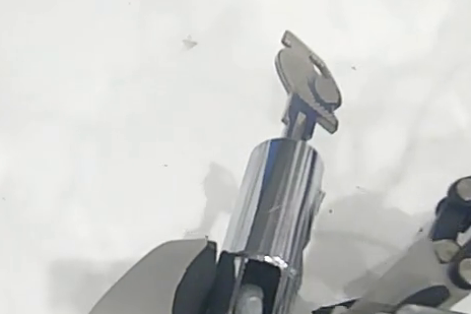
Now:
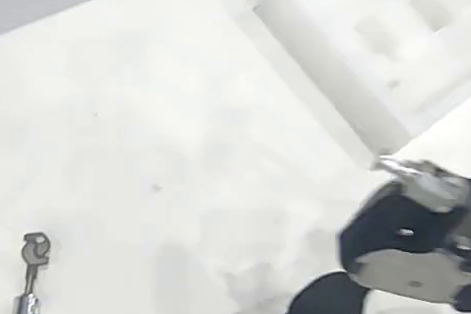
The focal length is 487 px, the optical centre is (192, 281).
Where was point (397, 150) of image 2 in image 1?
out of view
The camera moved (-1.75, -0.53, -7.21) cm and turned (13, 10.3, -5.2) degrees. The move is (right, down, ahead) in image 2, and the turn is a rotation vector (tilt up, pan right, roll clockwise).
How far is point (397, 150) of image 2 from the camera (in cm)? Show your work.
Match in image 1: out of view, so can't triangulate
Depth ~ 46.1 cm
